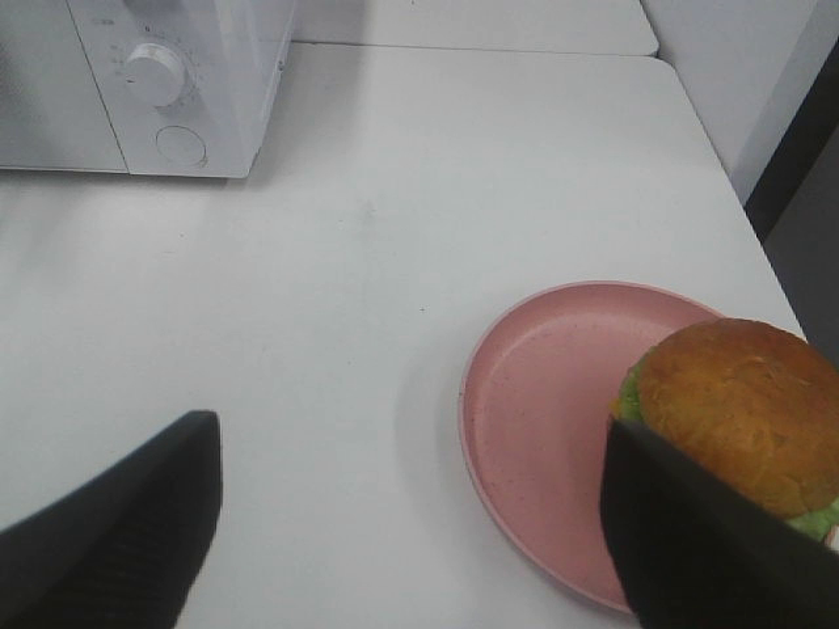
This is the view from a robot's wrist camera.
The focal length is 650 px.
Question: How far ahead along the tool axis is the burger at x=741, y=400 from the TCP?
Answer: 15.9 cm

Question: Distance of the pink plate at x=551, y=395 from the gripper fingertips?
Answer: 29.9 cm

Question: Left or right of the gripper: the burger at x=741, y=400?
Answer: right

